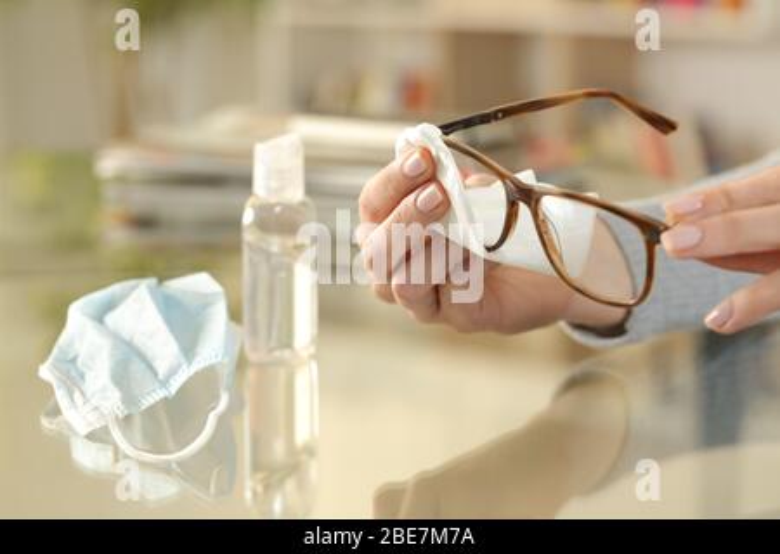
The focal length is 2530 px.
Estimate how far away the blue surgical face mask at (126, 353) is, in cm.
123.2
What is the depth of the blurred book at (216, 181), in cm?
164.0
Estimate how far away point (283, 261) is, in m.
1.314
